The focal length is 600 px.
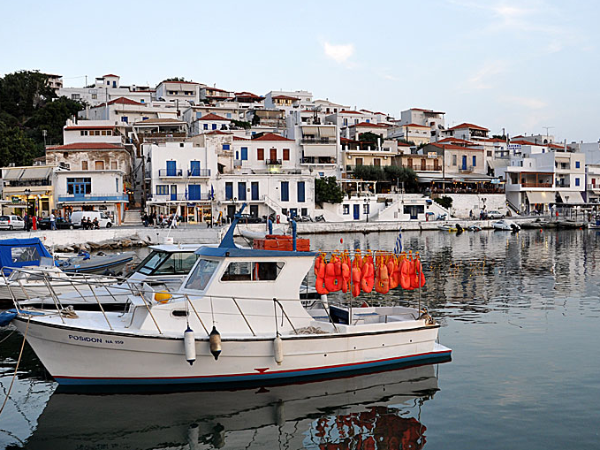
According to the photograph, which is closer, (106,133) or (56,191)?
(56,191)

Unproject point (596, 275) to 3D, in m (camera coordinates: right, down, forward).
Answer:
(15.28, 2.60, 30.03)

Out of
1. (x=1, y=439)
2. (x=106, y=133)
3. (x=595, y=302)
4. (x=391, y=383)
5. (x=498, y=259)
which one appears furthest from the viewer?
(x=106, y=133)

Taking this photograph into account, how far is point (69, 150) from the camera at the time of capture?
193ft

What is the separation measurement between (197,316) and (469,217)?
63.3m

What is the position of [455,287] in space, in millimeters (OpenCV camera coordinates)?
(6912, 2788, 26220)

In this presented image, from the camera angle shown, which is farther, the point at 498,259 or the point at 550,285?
the point at 498,259

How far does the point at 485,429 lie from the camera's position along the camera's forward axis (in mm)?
10320

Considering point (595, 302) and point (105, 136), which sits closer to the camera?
point (595, 302)

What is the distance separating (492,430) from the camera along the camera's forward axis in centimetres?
1026

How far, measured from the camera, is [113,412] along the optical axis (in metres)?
11.4

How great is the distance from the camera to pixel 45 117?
80833mm

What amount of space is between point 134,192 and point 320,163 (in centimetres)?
2061

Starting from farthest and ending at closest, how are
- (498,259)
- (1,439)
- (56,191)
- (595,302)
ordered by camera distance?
1. (56,191)
2. (498,259)
3. (595,302)
4. (1,439)

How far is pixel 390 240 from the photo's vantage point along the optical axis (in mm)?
52929

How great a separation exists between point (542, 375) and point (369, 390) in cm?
412

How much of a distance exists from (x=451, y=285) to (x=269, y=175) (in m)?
36.7

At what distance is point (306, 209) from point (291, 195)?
2.23m

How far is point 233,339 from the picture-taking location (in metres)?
11.9

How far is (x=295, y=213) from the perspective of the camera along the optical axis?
6217cm

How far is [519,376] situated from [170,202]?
162 feet

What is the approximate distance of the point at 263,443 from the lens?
33.3ft

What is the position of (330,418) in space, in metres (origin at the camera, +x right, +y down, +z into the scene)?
(0.56, 3.61, 11.11)
